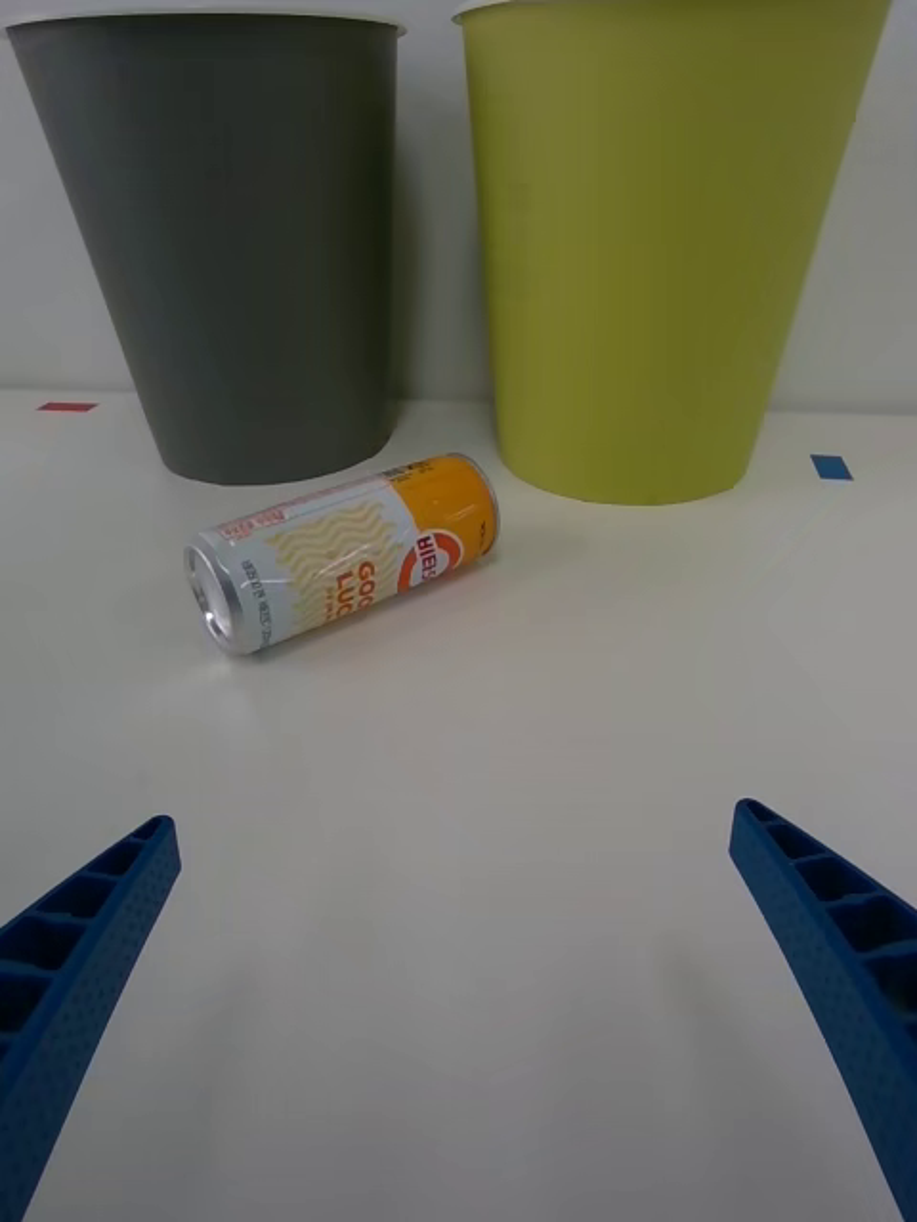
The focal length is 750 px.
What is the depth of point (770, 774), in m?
0.252
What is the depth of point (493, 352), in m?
0.436
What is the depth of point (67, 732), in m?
0.278
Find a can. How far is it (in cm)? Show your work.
Pixel: (346, 552)
Opposite edges: (197, 604), (493, 496)
Size in the image = √((493 - 197)² + (604 - 496)²) = 315 px
Real size ≈ 14.0 cm
Depth = focal length × real size / size in the image = 750 × 14.0 / 315 = 33.3 cm
